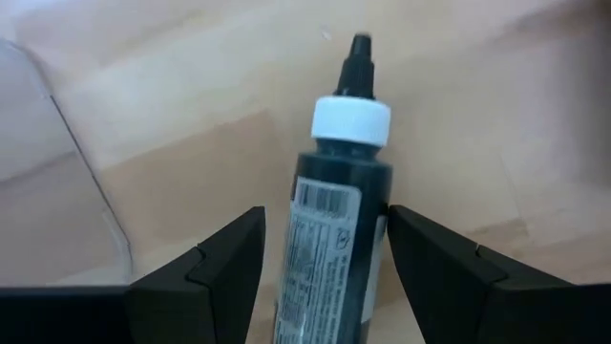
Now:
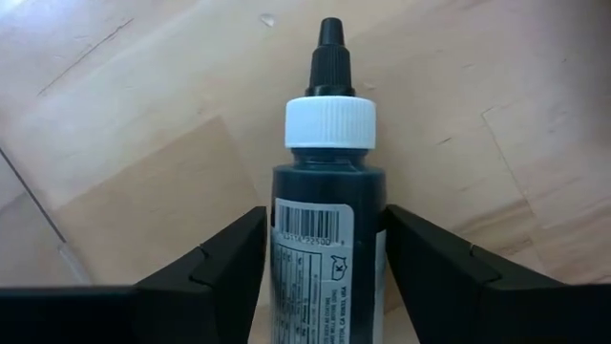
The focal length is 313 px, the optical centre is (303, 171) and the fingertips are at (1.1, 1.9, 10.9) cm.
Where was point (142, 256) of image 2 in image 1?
[179, 224]
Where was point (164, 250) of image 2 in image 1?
[204, 220]
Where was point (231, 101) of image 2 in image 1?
[279, 96]
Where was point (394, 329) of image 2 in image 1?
[392, 315]
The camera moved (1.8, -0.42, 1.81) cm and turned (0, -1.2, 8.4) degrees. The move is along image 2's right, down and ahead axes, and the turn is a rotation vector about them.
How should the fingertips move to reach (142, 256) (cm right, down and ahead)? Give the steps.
In image 1: (179, 224)
Lens distortion: small
Without the rotation = (179, 224) rotated by (0, 1.2, -8.4) degrees = (195, 241)
Parallax in x = 195 - 142 = 53 px
Pixels from centre = 195 - 303 = -108 px
Depth = (focal length × move right - pixels from centre × move ahead) / parallax = (313 × 1.8 - (-108) × 1.81) / 53 = (563.4 - (-195.48)) / 53 = 758.88 / 53 = 14.3 cm
Right of the camera = (x - centre x) × depth / focal length = (142 - 303) × 14.3 / 313 = -7.4 cm
Down from the camera = (y - centre y) × depth / focal length = (256 - 171) × 14.3 / 313 = 3.9 cm
From the fingertips = (right, down, depth) - fingertips = (-7.4, 3.9, 14.3) - (1.1, 1.9, 10.9) = (-8.5, 2.0, 3.4) cm
Between the fingers? no
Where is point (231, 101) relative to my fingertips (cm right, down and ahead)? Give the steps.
In image 1: (279, 96)
Lens distortion: small
Without the rotation = (279, 96) rotated by (0, 1.2, -8.4) degrees = (275, 100)
Parallax in x = 275 - 231 = 44 px
Pixels from centre = 275 - 303 = -28 px
Depth = (focal length × move right - pixels from centre × move ahead) / parallax = (313 × 1.8 - (-28) × 1.81) / 44 = (563.4 - (-50.68)) / 44 = 614.08 / 44 = 14.0 cm
Right of the camera = (x - centre x) × depth / focal length = (231 - 303) × 14.0 / 313 = -3.2 cm
Down from the camera = (y - centre y) × depth / focal length = (101 - 171) × 14.0 / 313 = -3.1 cm
From the fingertips = (right, down, depth) - fingertips = (-3.2, -3.1, 14.0) - (1.1, 1.9, 10.9) = (-4.3, -5.0, 3.1) cm
Between the fingers? no
